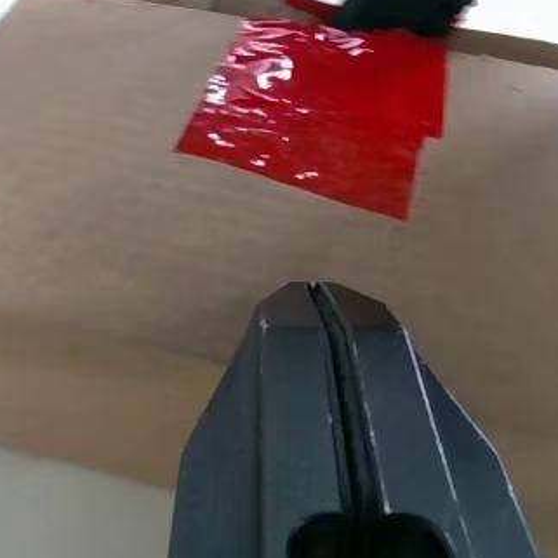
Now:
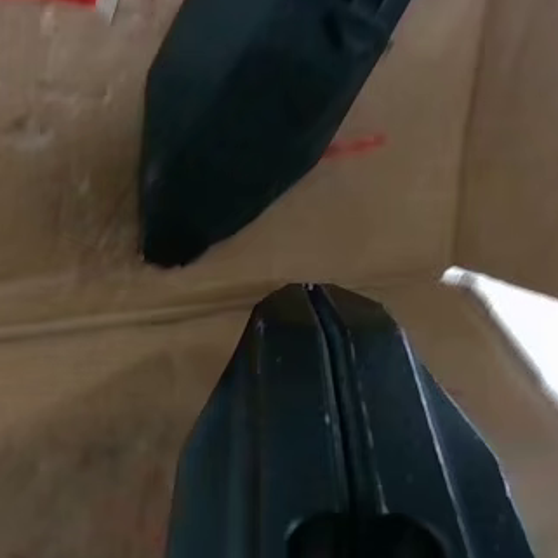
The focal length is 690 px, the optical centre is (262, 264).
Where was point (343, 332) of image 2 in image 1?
on the gripper
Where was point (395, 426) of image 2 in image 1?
on the gripper
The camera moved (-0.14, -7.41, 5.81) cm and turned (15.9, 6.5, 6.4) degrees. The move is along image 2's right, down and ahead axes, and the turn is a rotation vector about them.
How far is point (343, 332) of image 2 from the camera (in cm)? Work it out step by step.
Match in image 1: it moves with the camera, so can't triangulate
Depth ~ 7.5 cm
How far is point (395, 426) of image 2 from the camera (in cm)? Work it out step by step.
Match in image 1: it moves with the camera, so can't triangulate
Depth ~ 6.3 cm
